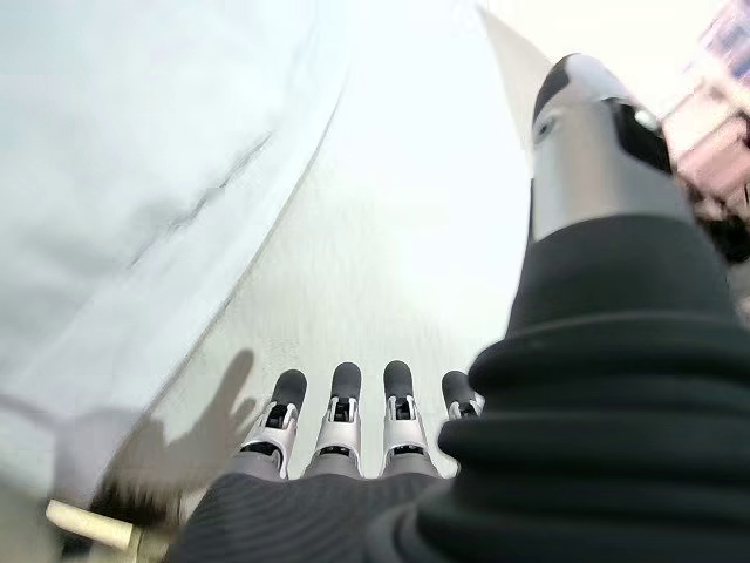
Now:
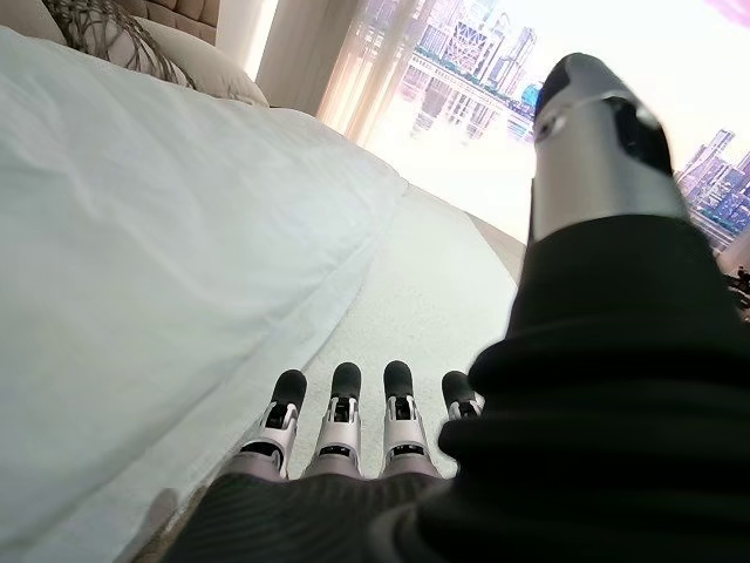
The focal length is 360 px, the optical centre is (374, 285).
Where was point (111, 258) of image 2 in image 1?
out of view
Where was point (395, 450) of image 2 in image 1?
on the gripper
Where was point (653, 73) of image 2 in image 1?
out of view
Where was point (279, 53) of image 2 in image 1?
out of view
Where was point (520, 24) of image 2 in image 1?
out of view
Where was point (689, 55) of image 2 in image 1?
out of view
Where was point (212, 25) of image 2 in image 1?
out of view
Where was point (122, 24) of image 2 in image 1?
out of view
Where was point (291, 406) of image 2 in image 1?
on the gripper
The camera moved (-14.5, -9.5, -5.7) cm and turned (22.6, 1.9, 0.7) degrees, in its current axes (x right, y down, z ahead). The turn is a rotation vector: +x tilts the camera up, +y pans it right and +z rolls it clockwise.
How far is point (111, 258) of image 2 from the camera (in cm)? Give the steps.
Same point in image 1: out of view, so can't triangulate
Depth by eye ≈ 34.4 cm
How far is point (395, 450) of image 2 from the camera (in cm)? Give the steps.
Same point in image 1: it moves with the camera, so can't triangulate
Depth by eye ≈ 10.4 cm
